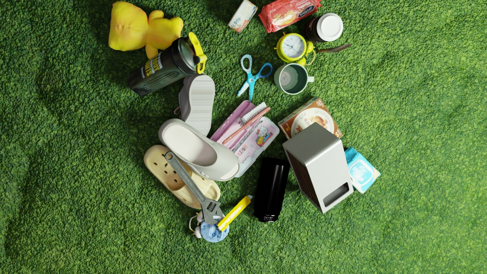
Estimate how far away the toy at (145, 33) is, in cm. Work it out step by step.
Opposite edges: (111, 17), (180, 36)
True span across the view ~ 19.0 cm
Span in pixels = sqrt((180 - 111)**2 + (36 - 17)**2) = 72 px
Focal length ~ 350 px
Depth = focal length * true span / span in pixels = 350 * 19.0 / 72 = 92.4 cm
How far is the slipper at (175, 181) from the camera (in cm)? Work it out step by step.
Opposite edges: (147, 150), (217, 200)
True span across the view ~ 25.4 cm
Span in pixels = sqrt((217 - 147)**2 + (200 - 150)**2) = 86 px
Depth = focal length * true span / span in pixels = 350 * 25.4 / 86 = 103.4 cm
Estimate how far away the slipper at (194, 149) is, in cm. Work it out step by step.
Opposite edges: (159, 128), (235, 174)
True span across the view ~ 24.6 cm
Span in pixels = sqrt((235 - 159)**2 + (174 - 128)**2) = 89 px
Depth = focal length * true span / span in pixels = 350 * 24.6 / 89 = 96.7 cm
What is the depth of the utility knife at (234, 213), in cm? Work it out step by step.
Opposite edges: (251, 195), (218, 230)
True span across the view ~ 14.7 cm
Span in pixels = sqrt((251 - 218)**2 + (230 - 195)**2) = 48 px
Depth = focal length * true span / span in pixels = 350 * 14.7 / 48 = 107.2 cm
